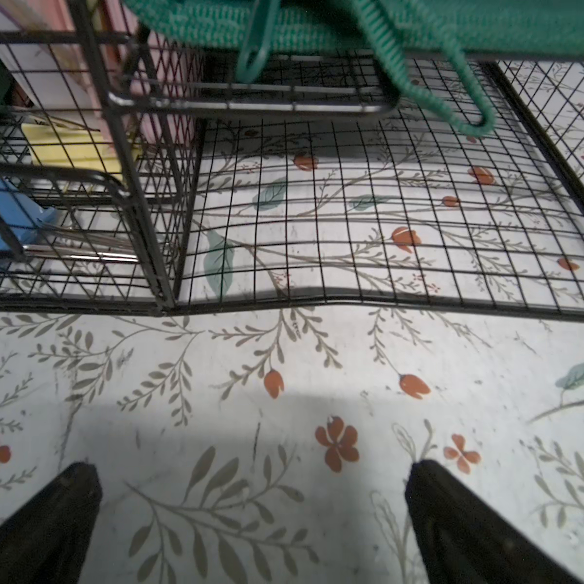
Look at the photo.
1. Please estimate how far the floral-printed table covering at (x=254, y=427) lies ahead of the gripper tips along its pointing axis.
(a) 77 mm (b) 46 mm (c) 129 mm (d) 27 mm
d
